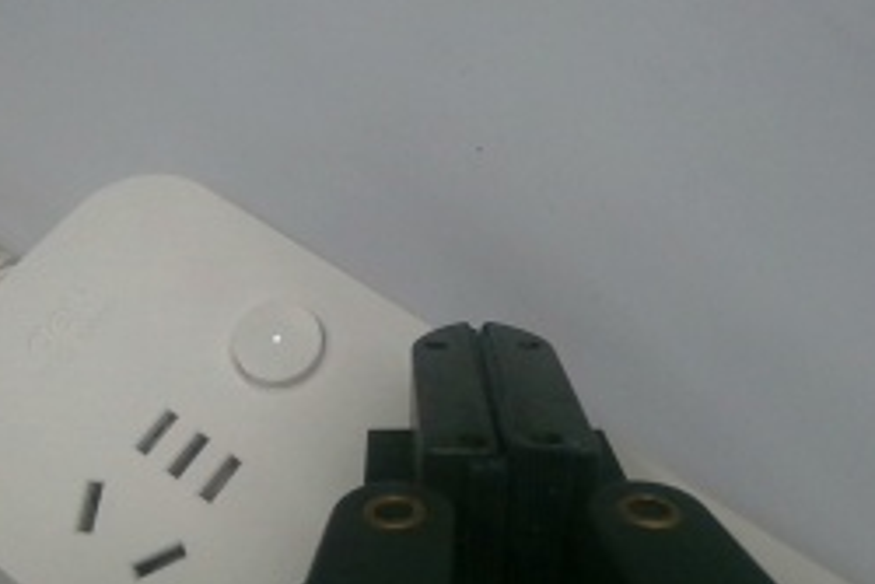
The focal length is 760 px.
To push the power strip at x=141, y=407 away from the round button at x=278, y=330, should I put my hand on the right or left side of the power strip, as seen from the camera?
right
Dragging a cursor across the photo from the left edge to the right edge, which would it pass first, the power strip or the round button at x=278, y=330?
the power strip
